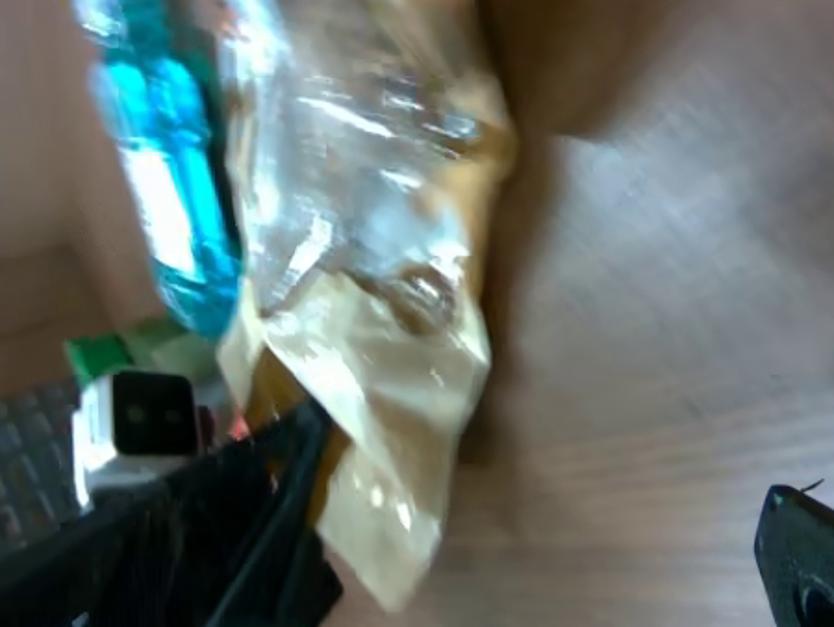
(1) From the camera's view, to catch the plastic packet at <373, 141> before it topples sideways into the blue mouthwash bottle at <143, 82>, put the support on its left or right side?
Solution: left
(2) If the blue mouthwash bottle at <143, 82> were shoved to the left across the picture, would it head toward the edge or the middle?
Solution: the edge
